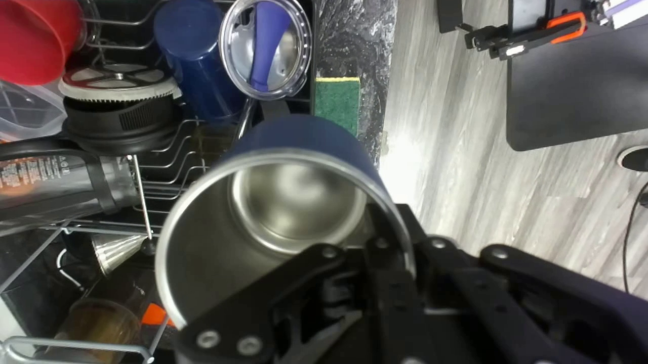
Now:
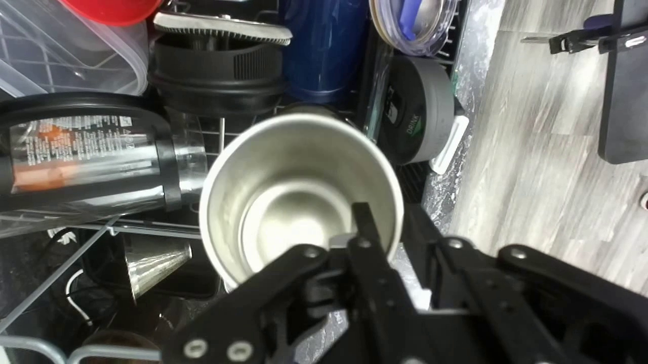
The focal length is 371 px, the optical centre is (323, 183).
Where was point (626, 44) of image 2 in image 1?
[507, 53]
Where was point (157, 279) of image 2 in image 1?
[122, 258]
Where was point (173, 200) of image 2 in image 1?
[108, 207]
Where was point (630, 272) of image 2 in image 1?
[606, 226]
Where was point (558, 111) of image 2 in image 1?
hidden
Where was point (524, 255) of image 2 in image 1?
on the gripper
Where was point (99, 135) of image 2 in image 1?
[40, 163]
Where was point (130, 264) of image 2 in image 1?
[97, 247]
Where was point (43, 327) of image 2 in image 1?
[42, 293]
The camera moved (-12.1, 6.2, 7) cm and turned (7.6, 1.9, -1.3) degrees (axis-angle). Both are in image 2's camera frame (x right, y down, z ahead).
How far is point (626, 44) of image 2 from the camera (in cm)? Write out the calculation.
In image 1: (507, 53)
Lens distortion: small
Without the rotation = (507, 53) rotated by (-7.6, -1.9, 1.3) degrees = (488, 111)
Disparity in x = 488 - 626 = -138 px
Pixels from centre = 488 - 323 = 165 px
Depth = (focal length * move right - pixels from centre * move ahead) / disparity = (371 * (-12.1) - 165 * 7) / (-138) = (-4489.1 - 1155) / (-138) = -5644.1 / (-138) = 40.9 cm
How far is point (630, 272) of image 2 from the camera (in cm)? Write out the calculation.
In image 1: (606, 226)
Lens distortion: small
Without the rotation = (606, 226) rotated by (-7.6, -1.9, 1.3) degrees = (592, 282)
Disparity in x = 592 - 630 = -38 px
Pixels from centre = 592 - 323 = 269 px
Depth = (focal length * move right - pixels from centre * move ahead) / disparity = (371 * (-12.1) - 269 * 7) / (-38) = (-4489.1 - 1883) / (-38) = -6372.1 / (-38) = 167.7 cm
